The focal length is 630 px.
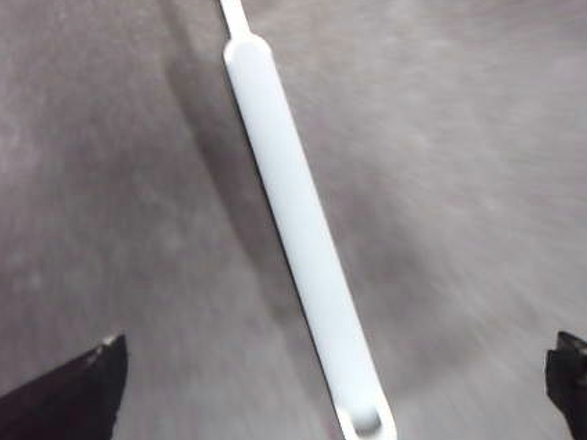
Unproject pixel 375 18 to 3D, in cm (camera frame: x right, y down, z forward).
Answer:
(3.8, -9.4, 29.3)

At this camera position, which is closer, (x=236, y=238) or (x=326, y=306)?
(x=326, y=306)

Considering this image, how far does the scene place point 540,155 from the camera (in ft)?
0.918

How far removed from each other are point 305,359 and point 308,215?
0.181 feet

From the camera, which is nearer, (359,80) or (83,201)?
(83,201)

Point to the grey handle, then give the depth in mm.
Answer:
(301, 220), 237 mm

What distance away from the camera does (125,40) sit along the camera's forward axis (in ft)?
0.897

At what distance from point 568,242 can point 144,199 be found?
180 millimetres

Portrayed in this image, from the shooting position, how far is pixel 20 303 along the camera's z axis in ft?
0.772

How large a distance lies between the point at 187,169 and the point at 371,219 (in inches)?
3.07

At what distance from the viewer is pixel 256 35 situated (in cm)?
28.2

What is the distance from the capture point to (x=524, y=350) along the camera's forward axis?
250 millimetres

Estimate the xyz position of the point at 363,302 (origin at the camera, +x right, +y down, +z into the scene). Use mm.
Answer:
(28, 33, 249)

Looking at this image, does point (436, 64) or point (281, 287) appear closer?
point (281, 287)

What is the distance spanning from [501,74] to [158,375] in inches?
7.96

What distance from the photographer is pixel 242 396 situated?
23.4 centimetres

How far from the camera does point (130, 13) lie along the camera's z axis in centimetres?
27.8

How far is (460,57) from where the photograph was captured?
0.292 m
